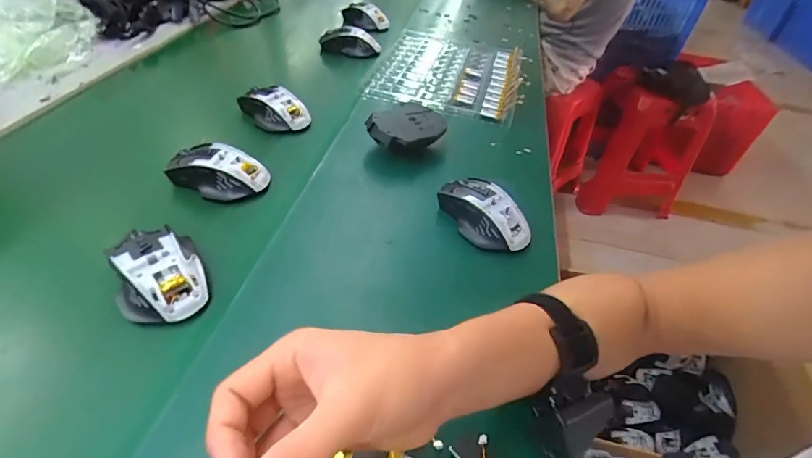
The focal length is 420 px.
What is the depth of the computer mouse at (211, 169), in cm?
48.9
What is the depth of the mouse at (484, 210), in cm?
46.7
